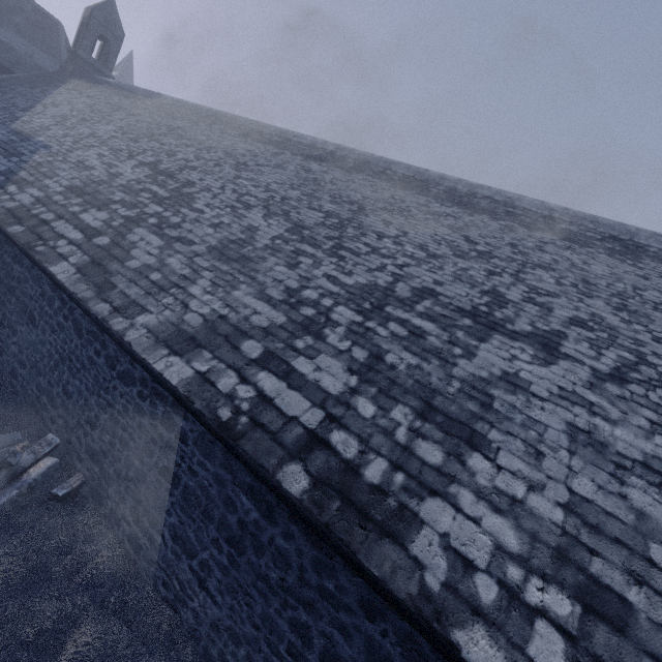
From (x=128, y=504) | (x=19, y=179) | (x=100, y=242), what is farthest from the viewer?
(x=19, y=179)

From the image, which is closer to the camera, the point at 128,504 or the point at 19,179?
the point at 128,504

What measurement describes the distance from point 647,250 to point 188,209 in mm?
10269

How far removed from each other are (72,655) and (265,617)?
1.98 m

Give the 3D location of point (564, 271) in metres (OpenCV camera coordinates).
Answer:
(4.57, -1.17, 6.48)

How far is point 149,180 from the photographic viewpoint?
884 centimetres

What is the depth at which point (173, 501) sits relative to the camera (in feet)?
14.3

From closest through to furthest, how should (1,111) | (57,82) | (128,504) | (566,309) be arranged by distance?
(128,504), (566,309), (1,111), (57,82)

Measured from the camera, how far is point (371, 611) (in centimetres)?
309

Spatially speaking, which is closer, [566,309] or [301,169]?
[566,309]

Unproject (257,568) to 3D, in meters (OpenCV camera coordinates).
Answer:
(-0.82, 2.64, 3.69)

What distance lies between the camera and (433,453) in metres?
3.70

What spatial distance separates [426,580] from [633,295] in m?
6.24

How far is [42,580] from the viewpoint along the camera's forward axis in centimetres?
393

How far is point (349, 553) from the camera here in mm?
3035

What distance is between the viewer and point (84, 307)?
5.31m

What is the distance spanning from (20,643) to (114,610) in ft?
2.69

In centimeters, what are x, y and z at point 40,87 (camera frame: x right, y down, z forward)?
(-1412, -1186, 1611)

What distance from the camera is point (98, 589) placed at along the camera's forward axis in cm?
410

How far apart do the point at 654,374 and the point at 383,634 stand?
4.81 m

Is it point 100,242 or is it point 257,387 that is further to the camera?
point 100,242

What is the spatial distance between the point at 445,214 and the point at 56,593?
9604 mm

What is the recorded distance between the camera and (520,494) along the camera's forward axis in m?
3.41
